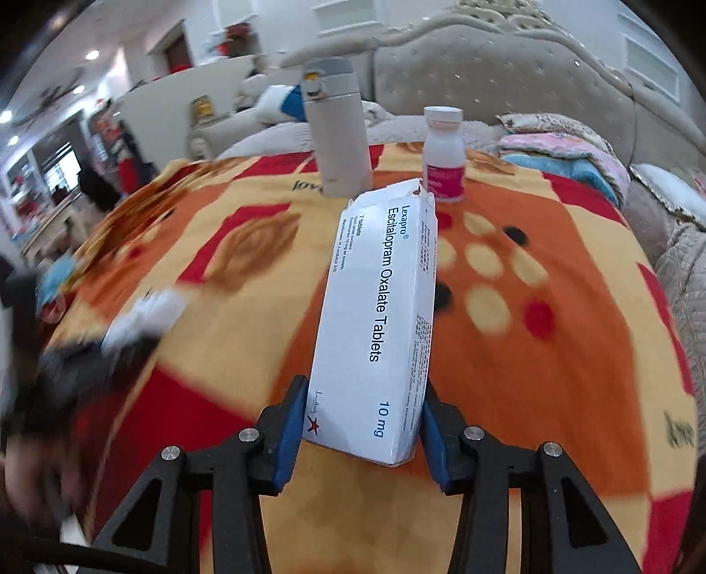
For the Lexapro tablet box at <379, 317> and the point at <148, 178>, whose distance to the camera is larger? Reply in plain English. That would be the point at <148, 178>.
Let me know the depth of the point at <532, 288>. Reply in plain English. 178 millimetres, roughly.
Okay, the point at <309, 315> versus the point at <513, 168>: which one's closer to the camera? Reply in plain English. The point at <309, 315>.
which is deeper the point at <235, 442> or the point at <442, 117>
Reply in plain English. I think the point at <442, 117>.
Depth of the point at <272, 240> from the viewer? Reply in plain English. Somewhere near 268 millimetres.
how far the Lexapro tablet box at <379, 317> from the point at <148, 178>
Reply in plain English. 1687 millimetres
